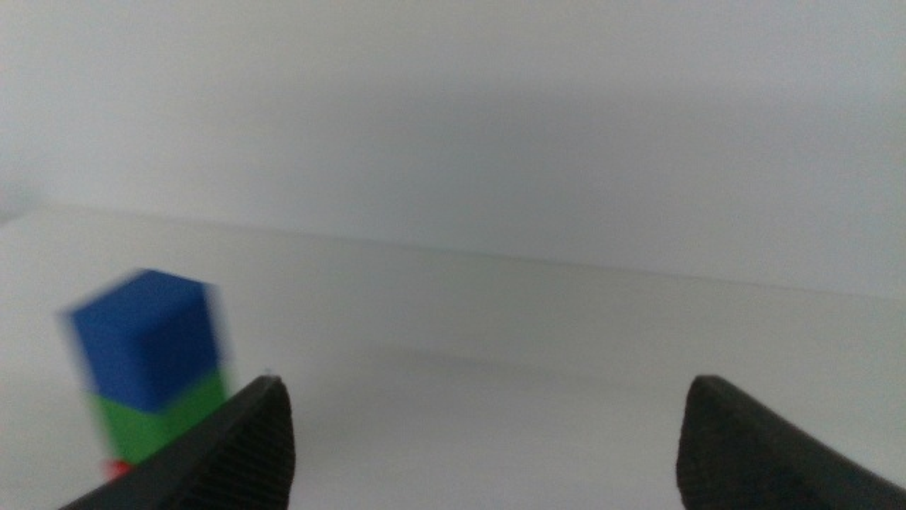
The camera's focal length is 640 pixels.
The left/right gap between the gripper fingers and the blue cube near (143, 325) measures 159 millimetres to the left.
For the fingertips to be even with the blue cube near (143, 325), the arm must advance 183 millimetres.
